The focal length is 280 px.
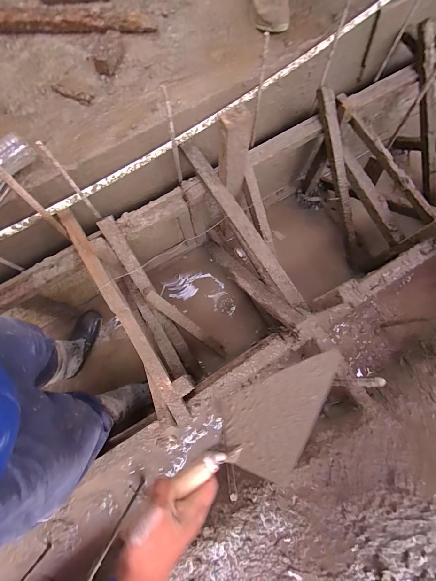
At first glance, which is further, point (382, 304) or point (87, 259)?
point (382, 304)

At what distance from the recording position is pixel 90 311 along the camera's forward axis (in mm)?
1248

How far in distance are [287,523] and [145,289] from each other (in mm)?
768

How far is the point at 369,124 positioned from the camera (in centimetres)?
96.9

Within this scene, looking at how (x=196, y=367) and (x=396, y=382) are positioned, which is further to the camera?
(x=196, y=367)

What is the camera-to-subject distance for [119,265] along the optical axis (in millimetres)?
965

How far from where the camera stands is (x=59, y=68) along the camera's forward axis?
2.827ft

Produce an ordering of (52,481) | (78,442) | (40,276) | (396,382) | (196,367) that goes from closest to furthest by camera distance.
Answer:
(52,481) → (78,442) → (396,382) → (40,276) → (196,367)

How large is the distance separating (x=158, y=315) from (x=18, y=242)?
528mm

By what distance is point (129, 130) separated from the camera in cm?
83.5

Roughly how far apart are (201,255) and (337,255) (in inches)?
24.24

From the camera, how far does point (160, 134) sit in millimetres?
855

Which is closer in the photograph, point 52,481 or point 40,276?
point 52,481

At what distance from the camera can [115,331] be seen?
4.202 ft

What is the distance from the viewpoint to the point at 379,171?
4.194 ft

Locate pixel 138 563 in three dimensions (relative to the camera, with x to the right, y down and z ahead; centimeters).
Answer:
(-8.5, 29.2, 29.9)

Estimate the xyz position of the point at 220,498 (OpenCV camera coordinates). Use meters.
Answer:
(0.006, 0.551, 0.742)

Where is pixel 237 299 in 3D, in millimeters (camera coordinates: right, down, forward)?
(86, 41, 1281)

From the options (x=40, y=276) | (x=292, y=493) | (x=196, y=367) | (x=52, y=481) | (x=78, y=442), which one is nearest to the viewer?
(x=52, y=481)

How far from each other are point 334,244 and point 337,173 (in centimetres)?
32.6

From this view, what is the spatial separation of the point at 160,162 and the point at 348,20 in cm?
79.8

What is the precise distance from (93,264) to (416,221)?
1.115 meters

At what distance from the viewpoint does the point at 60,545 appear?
77.2 cm
